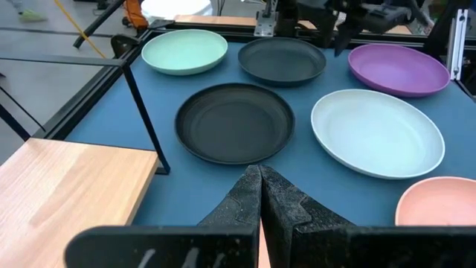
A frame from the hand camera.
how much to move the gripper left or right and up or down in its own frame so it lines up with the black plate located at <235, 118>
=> The in-plane displacement from the gripper axis to the black plate located at <235, 118> amounts to 1.9 cm left and 6.0 cm down.
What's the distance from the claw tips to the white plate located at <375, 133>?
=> Around 35.8 cm to the white plate located at <375, 133>.
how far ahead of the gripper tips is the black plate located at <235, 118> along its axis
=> About 31.2 cm.
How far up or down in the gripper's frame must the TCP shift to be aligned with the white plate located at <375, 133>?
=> The up/down move of the end effector in its own frame that lines it up with the white plate located at <375, 133> is 7.5 cm down.
